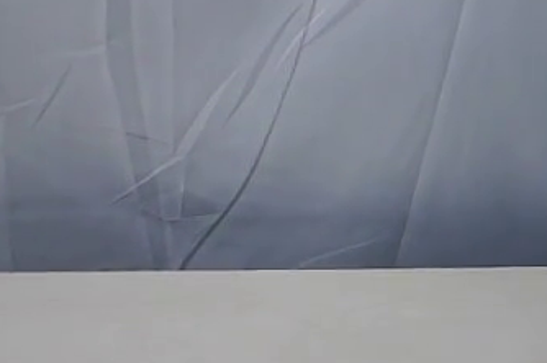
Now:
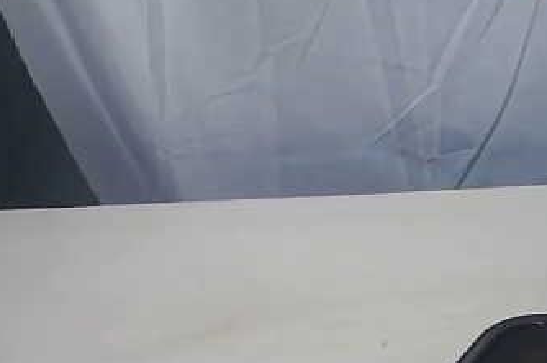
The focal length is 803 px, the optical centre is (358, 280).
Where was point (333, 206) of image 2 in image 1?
[62, 291]
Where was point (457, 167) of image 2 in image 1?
[199, 229]
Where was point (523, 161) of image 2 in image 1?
[263, 227]
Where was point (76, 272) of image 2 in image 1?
out of view
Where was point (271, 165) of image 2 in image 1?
out of view
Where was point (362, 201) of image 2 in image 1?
[94, 285]
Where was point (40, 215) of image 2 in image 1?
out of view
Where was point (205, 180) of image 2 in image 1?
out of view
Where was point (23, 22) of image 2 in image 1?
out of view
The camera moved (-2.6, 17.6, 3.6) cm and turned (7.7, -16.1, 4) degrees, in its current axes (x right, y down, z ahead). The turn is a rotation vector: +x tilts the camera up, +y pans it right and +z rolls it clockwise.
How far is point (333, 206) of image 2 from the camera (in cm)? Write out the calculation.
Same point in image 1: (62, 291)
Lens distortion: small
Corrected for the turn = (62, 291) rotated by (-7.7, 16.1, -4) degrees = (303, 409)
Parallax in y = 409 - 206 = 203 px
Pixels from centre = 409 - 280 = 129 px
Depth = (focal length * move down - pixels from centre * move ahead) / parallax = (803 * 17.6 - 129 * 3.6) / 203 = (14132.8 - 464.4) / 203 = 13668.4 / 203 = 67.3 cm
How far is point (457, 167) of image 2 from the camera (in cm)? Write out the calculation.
Same point in image 1: (199, 229)
Lens distortion: small
Corrected for the turn = (199, 229) rotated by (-7.7, 16.1, -4) degrees = (428, 341)
Parallax in y = 341 - 167 = 174 px
Pixels from centre = 341 - 280 = 61 px
Depth = (focal length * move down - pixels from centre * move ahead) / parallax = (803 * 17.6 - 61 * 3.6) / 174 = (14132.8 - 219.6) / 174 = 13913.2 / 174 = 80.0 cm
